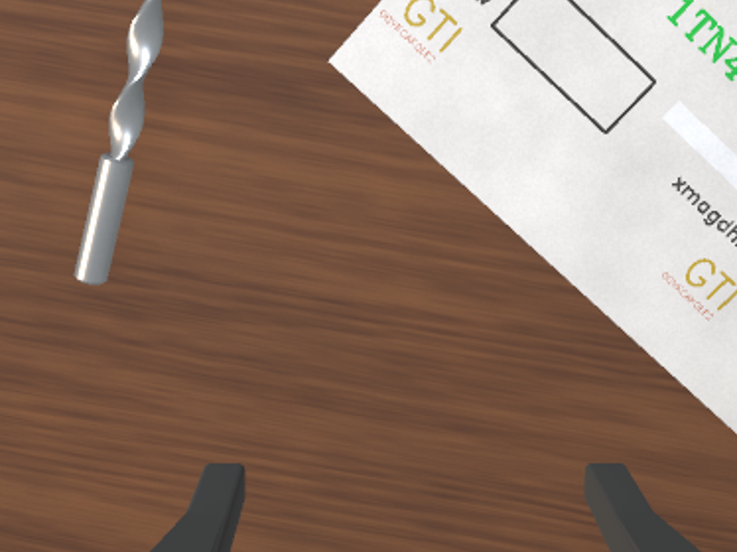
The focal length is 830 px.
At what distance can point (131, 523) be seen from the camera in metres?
0.259

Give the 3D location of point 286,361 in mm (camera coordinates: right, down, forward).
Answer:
(-24, 24, 242)

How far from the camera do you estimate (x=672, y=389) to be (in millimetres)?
240

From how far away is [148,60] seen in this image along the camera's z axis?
213mm

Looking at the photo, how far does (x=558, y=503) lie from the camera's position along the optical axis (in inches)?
9.88

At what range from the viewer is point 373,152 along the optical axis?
225 millimetres

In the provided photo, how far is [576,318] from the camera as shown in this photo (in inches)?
9.25

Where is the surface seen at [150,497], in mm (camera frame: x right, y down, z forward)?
(-65, 66, 256)

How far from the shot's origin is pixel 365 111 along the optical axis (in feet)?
0.727

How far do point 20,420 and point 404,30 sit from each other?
0.160 m

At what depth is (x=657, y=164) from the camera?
222 mm

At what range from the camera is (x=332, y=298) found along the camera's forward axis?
23.6 centimetres

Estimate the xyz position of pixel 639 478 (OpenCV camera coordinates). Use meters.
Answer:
(0.079, 0.058, 0.248)
